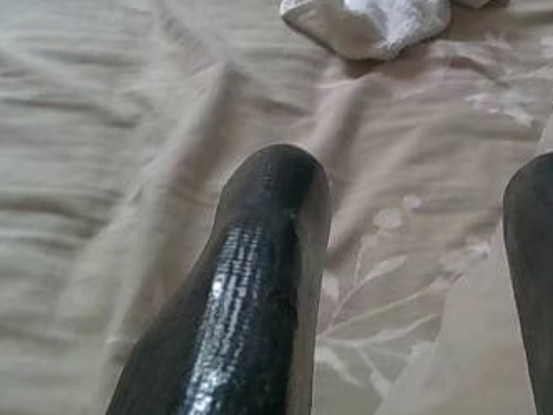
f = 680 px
**Question:** How far back is the point at [161, 110] relative to the point at [273, 322], as seen by the camera, in m? Round it.
**Answer:** It's 0.34 m farther away.

**Question:** What distance separates the point at [196, 2] from the camera, in m? Round it.
**Answer:** Depth: 0.47 m.

**Question:** What's the distance from my viewpoint to the point at [352, 364], in m? Round it.
**Answer:** That's 0.29 m.

**Question:** Any idea how far the point at [318, 47] is from the point at [273, 322], in m? Round it.
**Answer:** It's about 0.39 m.

**Question:** Please report the distance between the lens and the point at [318, 47]. I need it in m. Round it.
**Answer:** Estimated at 0.44 m.

**Question:** Camera distance of the point at [391, 17], in m? Round it.
**Answer:** Depth: 0.43 m.

**Question:** what is distance of the point at [25, 52] to the camera
I need it in m. Round it.
**Answer:** 0.44 m or so.

**Question:** Checking: how far is the point at [25, 52] from the point at [161, 110], in m? Round it.
**Answer:** About 0.11 m apart.

